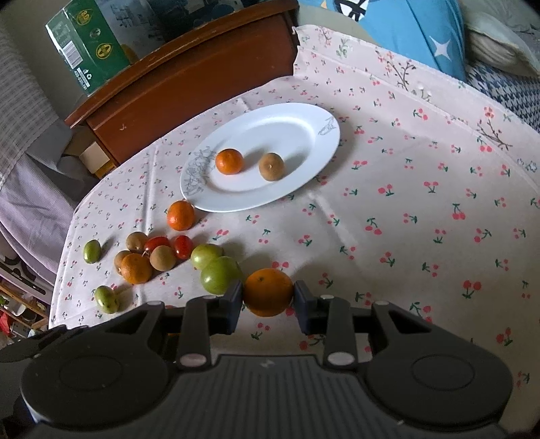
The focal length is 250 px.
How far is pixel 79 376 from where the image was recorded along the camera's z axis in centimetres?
4.0

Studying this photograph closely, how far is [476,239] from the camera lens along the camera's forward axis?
0.462 feet

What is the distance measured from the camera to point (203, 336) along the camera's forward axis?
68 mm

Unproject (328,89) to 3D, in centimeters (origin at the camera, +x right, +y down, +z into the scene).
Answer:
(9.8, -21.8, 34.8)

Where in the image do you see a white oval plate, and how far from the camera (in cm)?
[304, 135], 28.6 cm

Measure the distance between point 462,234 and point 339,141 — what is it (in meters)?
0.17

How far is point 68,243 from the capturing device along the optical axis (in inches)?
14.49

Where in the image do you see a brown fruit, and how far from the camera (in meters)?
(271, 166), 0.239 meters

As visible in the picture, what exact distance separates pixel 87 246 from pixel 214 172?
0.21m

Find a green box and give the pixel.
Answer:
(88, 44)

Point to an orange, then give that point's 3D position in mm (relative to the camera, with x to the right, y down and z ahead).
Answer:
(267, 291), at (1, 34, 128)

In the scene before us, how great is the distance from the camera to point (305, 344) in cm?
15.0

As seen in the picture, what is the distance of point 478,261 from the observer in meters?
0.13

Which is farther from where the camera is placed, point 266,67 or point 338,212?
point 266,67

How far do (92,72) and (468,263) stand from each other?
57.2 centimetres

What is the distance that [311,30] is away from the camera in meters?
0.32

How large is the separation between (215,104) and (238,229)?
32.2 centimetres

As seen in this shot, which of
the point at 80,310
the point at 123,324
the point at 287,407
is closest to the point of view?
the point at 287,407

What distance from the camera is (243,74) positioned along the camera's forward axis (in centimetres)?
40.9

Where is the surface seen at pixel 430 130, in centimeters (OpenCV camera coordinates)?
(17.2, -10.1, 20.9)

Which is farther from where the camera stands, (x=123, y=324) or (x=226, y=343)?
(x=226, y=343)
